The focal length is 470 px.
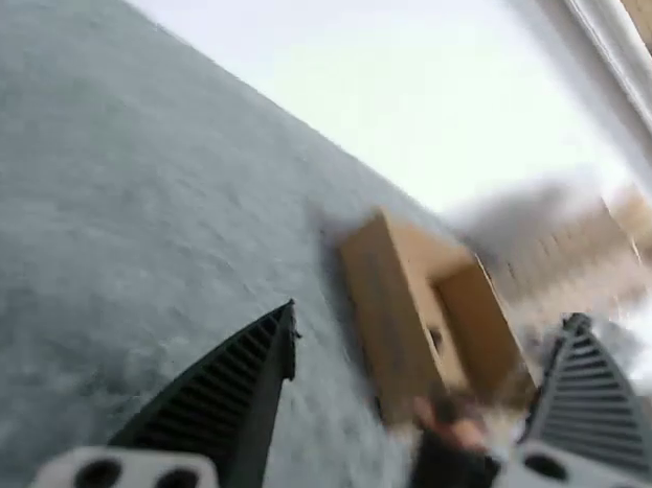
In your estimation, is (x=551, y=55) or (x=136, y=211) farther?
(x=551, y=55)

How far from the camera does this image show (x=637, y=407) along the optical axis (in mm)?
82

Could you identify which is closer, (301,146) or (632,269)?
(301,146)

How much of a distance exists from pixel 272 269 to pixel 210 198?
61 millimetres

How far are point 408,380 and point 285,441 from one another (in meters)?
0.099

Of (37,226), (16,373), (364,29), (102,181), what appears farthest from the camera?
(364,29)

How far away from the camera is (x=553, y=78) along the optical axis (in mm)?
475

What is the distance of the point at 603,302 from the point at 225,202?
493 mm

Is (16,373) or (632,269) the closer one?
(16,373)

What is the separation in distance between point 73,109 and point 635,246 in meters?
0.565

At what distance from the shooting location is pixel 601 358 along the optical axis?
0.322ft

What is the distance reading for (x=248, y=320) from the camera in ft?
0.877

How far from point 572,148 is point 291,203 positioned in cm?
36.3

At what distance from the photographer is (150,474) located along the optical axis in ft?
0.231

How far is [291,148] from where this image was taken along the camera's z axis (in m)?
0.425

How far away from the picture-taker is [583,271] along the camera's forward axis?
1.867 ft

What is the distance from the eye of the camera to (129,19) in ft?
1.183

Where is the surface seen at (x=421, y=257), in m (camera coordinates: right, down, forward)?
(0.082, 0.012, 0.407)

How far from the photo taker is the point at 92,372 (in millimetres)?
190

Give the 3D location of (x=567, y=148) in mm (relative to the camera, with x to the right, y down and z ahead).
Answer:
(277, -109, 543)

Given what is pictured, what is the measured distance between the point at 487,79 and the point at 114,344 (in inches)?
16.39

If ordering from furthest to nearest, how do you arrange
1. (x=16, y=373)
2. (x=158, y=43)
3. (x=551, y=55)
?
(x=551, y=55) > (x=158, y=43) > (x=16, y=373)

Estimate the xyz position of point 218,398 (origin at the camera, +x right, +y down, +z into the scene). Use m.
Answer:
(-0.021, 0.031, 0.094)
